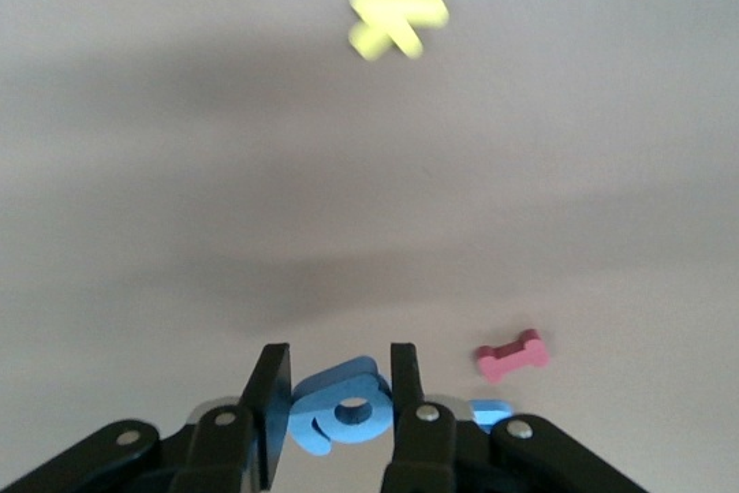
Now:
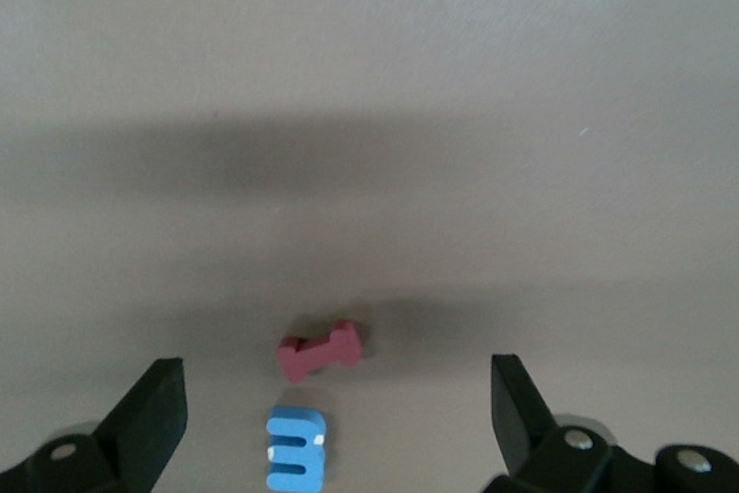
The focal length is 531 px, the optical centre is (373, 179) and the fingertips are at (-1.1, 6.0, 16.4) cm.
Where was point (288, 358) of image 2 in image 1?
[490, 365]
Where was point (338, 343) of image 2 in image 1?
[530, 350]
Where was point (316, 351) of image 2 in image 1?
[513, 358]
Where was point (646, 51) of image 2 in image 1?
out of view
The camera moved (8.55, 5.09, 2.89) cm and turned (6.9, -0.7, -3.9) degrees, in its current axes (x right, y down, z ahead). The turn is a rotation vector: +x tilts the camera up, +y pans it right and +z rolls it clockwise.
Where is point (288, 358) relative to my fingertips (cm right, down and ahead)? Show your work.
Same point in image 1: (490, 365)
Lens distortion: small
Corrected for the turn = (490, 365) rotated by (-6.9, 0.7, 3.9) degrees = (487, 449)
Shift in x = 487 - 288 = 199 px
Pixels from centre = 487 - 373 = 114 px
Depth = (focal length * move right - pixels from centre * move ahead) / shift = (531 * 8.55 - 114 * 2.89) / 199 = (4540.05 - 329.46) / 199 = 4210.59 / 199 = 21.2 cm
Right of the camera = (x - centre x) * depth / focal length = (288 - 373) * 21.2 / 531 = -3.4 cm
Down from the camera = (y - centre y) * depth / focal length = (358 - 179) * 21.2 / 531 = 7.1 cm
From the fingertips = (right, down, depth) - fingertips = (-3.4, 7.1, 21.2) - (-1.1, 6.0, 16.4) = (-2.3, 1.1, 4.8) cm
Between the fingers? no
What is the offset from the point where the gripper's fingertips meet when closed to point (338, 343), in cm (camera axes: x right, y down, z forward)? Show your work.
Same point in image 1: (530, 350)
Lens distortion: small
Corrected for the turn = (530, 350) rotated by (-6.9, 0.7, 3.9) degrees = (530, 436)
Shift in x = 530 - 338 = 192 px
Pixels from centre = 530 - 373 = 157 px
Depth = (focal length * move right - pixels from centre * move ahead) / shift = (531 * 8.55 - 157 * 2.89) / 192 = (4540.05 - 453.73) / 192 = 4086.32 / 192 = 21.3 cm
Right of the camera = (x - centre x) * depth / focal length = (338 - 373) * 21.3 / 531 = -1.4 cm
Down from the camera = (y - centre y) * depth / focal length = (343 - 179) * 21.3 / 531 = 6.6 cm
From the fingertips = (right, down, depth) - fingertips = (-1.4, 6.6, 21.3) - (-1.1, 6.0, 16.4) = (-0.3, 0.6, 4.9) cm
Between the fingers? no
